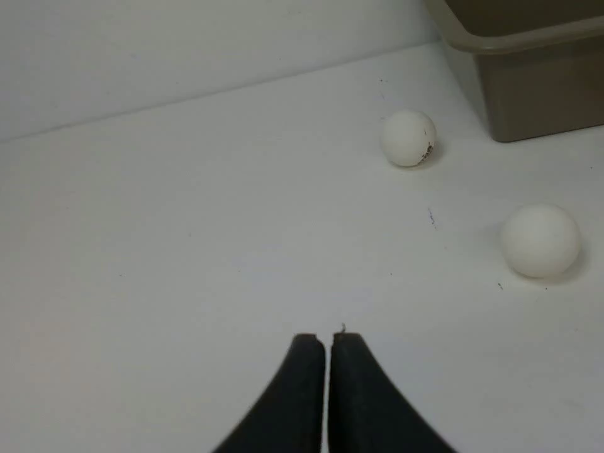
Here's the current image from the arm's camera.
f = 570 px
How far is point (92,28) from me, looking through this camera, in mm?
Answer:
518 mm or so.
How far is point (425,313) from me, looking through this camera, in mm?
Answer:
307 mm or so.
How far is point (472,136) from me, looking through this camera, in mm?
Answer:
427 mm or so.
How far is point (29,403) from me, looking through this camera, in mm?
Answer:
310 mm or so.
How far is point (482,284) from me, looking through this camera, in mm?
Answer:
315 mm or so.
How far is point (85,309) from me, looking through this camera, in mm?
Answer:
359 mm or so.
